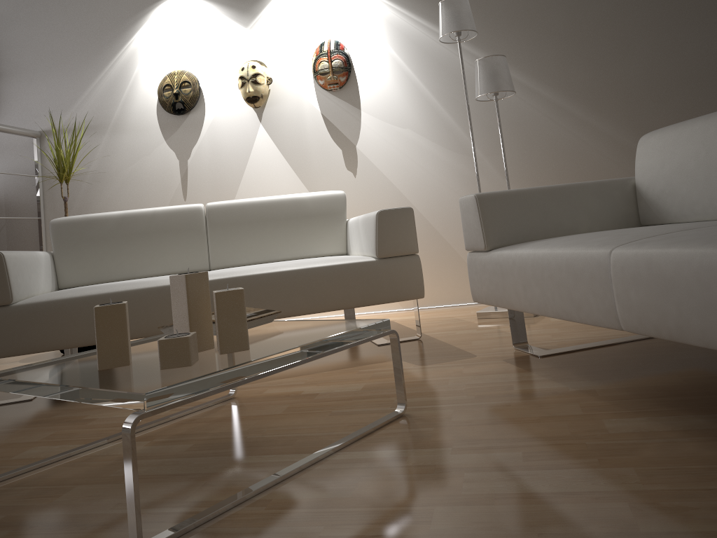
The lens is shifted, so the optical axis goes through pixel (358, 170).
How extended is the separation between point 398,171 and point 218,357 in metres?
2.59

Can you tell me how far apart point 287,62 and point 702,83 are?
8.19 ft

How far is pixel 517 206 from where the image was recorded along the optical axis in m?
2.15

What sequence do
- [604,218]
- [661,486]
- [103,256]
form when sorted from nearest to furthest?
[661,486] < [604,218] < [103,256]

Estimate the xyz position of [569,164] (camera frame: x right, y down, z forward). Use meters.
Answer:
(1.24, -0.04, 3.60)

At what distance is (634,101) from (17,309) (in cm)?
326

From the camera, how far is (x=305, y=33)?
403 cm

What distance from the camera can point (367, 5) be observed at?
3.95 m

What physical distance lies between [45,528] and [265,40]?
3322mm

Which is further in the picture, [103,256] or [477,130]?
[477,130]

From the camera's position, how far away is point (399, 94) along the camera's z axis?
3859mm

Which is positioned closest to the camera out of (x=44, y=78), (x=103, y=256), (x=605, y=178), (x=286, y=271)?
(x=286, y=271)

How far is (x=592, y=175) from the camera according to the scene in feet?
11.7

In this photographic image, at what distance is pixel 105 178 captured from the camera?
169 inches

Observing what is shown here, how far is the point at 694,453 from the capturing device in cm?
114

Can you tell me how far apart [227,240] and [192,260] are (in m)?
0.19

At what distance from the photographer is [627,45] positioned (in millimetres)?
3579

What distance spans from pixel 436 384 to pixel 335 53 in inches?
98.6

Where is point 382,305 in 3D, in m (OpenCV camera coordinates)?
(0.15, 0.83, 3.78)

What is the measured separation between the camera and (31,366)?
4.97ft

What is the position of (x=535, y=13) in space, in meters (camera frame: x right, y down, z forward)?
(1.07, -0.95, 3.71)

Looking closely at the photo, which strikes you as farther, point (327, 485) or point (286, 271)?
point (286, 271)

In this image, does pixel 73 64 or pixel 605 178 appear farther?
pixel 73 64
